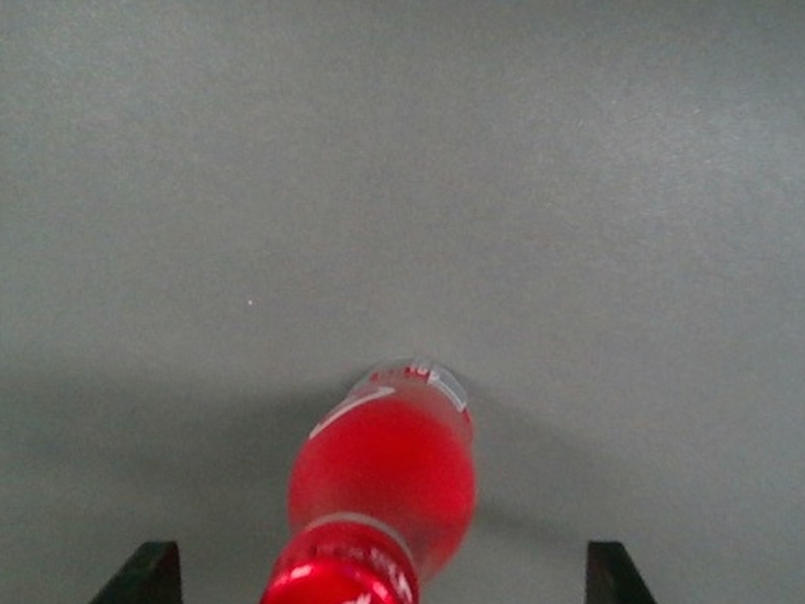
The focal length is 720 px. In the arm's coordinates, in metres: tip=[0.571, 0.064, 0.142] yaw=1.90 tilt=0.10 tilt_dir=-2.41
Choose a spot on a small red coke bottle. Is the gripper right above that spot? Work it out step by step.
Small red coke bottle: at (381, 494)
Spot straight below the gripper: (375, 557)
Error right in the picture ≈ 0.002 m
Error up in the picture ≈ 0.014 m
Picture right, in the arm's axes = (cos(yaw), sin(yaw)) = (cos(1.90), sin(1.90)) = (-0.323, 0.946)
Picture up, in the arm's axes = (-sin(yaw), cos(yaw)) = (-0.946, -0.323)
Move = error right · picture right + error up · picture up = 0.002 · (-0.323, 0.946) + 0.014 · (-0.946, -0.323) = (-0.014, -0.003) m
Goal = tip + move = (0.571, 0.064) + (-0.014, -0.003) = (0.557, 0.061) m
Length of the move = √((-0.014)² + (-0.003)²) = 0.014 m
Lined up (within 0.02 m)? 0.014 < 0.02, so yes
